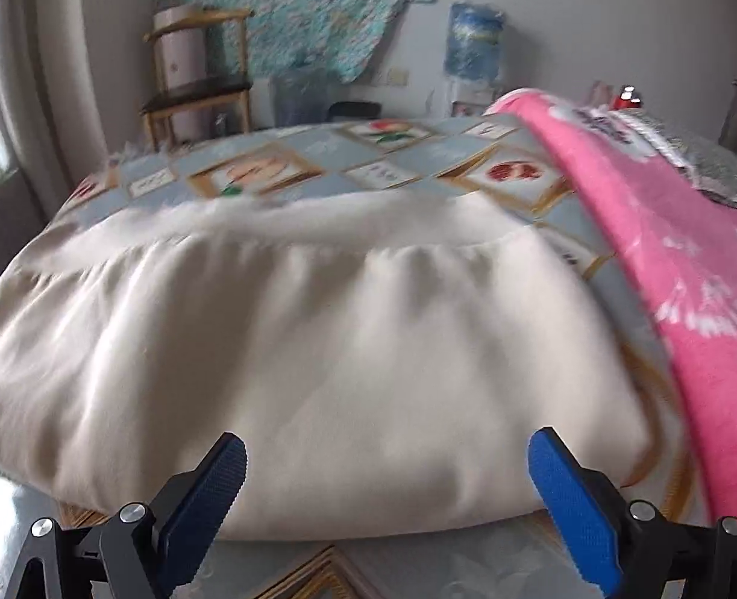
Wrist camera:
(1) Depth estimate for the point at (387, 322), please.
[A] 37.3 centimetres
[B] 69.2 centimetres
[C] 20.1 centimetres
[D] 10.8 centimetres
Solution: C
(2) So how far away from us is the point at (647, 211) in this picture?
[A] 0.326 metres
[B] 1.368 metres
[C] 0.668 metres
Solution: A
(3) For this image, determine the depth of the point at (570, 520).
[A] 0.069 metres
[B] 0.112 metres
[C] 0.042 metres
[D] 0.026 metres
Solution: A
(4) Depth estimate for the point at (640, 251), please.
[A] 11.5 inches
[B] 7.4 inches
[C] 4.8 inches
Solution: A
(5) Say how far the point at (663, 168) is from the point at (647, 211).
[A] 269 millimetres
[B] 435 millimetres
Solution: A
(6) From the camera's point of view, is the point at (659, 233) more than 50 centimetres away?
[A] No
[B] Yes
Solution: A
